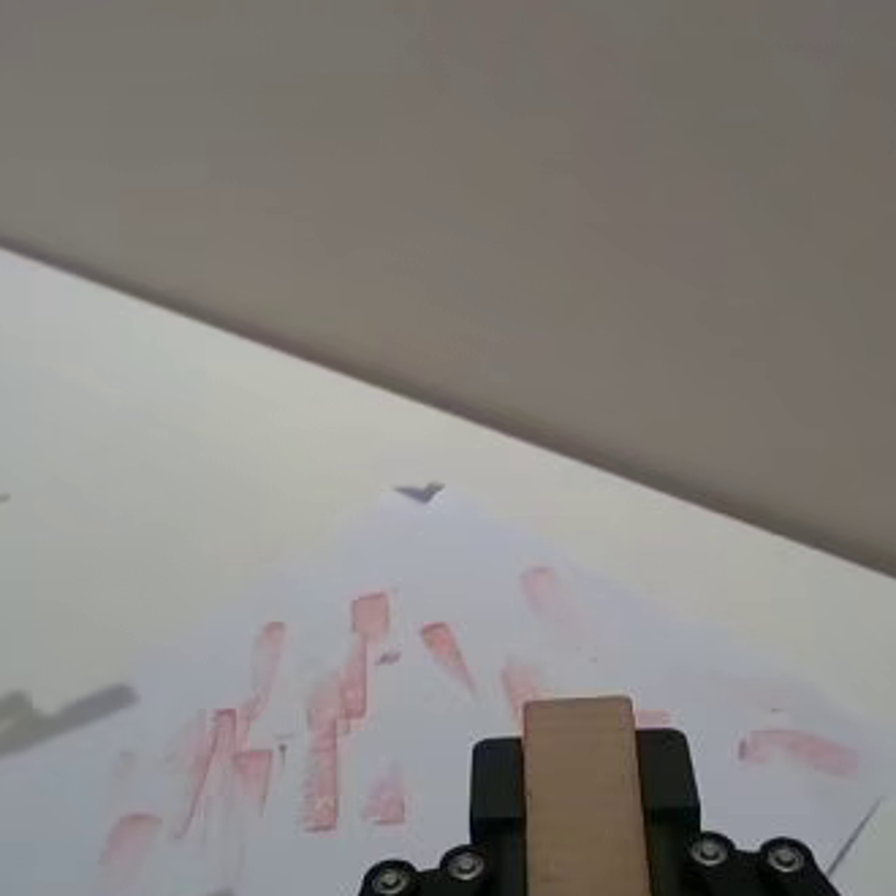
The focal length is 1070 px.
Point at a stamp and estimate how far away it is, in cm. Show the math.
Pixel: (587, 872)
Edges: (528, 845), (648, 839)
Apparent size = sqrt((648 - 528)^2 + (845 - 839)^2) = 120 px
Real size: about 1.6 cm
Distance = focal length * real size / apparent size = 1070 * 1.6 / 120 = 14.3 cm
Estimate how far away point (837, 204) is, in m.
0.36
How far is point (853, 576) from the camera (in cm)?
40.0
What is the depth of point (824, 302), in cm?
37.8
